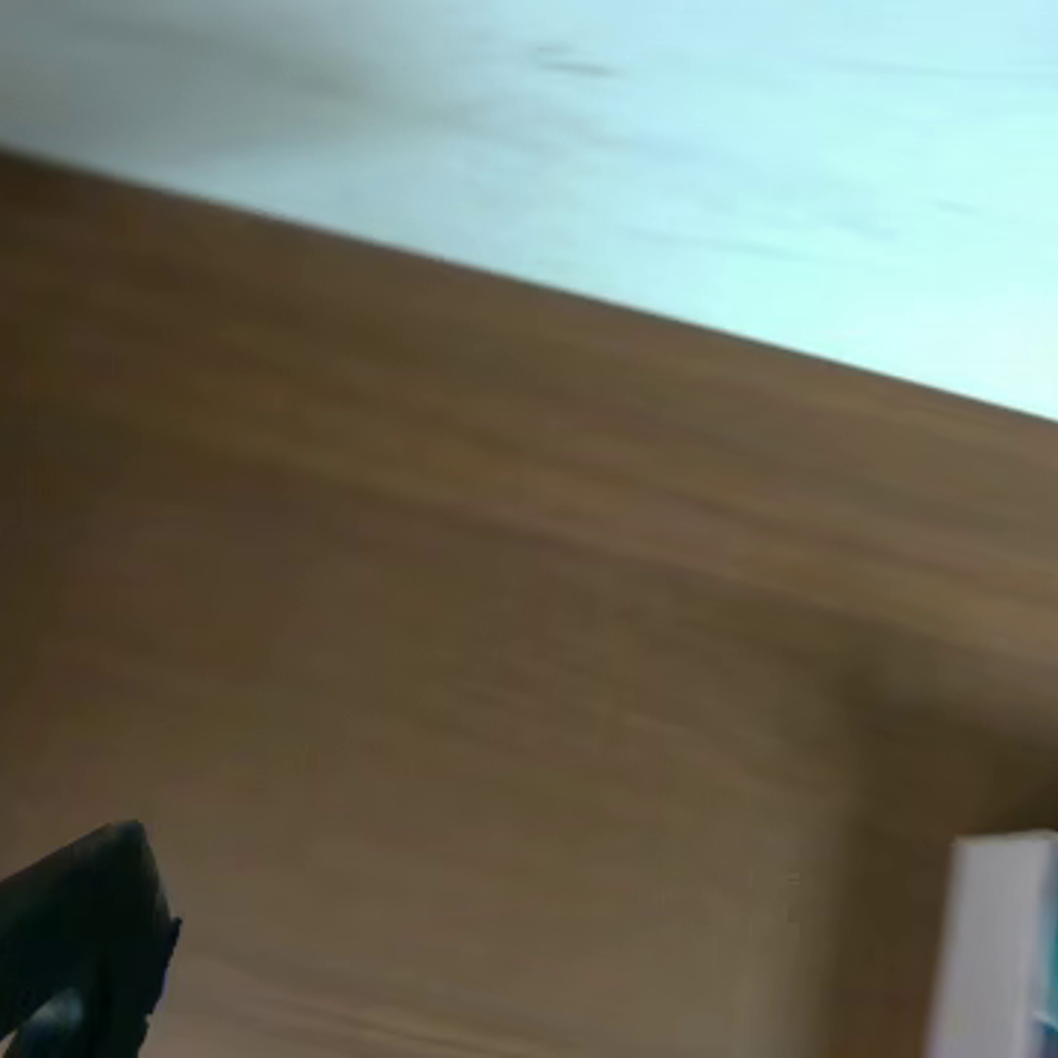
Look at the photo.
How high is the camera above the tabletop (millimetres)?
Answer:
It's 491mm up.
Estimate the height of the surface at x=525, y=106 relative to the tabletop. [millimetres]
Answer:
Its height is 141mm.
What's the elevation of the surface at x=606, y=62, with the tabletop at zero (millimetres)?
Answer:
It's 178mm up.
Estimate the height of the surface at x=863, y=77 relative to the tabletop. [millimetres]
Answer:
Its height is 203mm.
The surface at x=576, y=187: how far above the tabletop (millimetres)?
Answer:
It's 95mm up.
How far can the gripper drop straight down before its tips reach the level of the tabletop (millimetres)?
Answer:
The tips are 390mm up.
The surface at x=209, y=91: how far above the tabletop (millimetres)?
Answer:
Its height is 95mm.
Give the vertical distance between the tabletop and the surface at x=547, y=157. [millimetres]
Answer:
It's 109mm up.
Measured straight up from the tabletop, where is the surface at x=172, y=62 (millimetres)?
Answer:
It's 109mm up.
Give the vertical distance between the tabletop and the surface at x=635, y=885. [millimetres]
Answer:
It's 0mm up.
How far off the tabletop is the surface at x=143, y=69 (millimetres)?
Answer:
It's 98mm up.
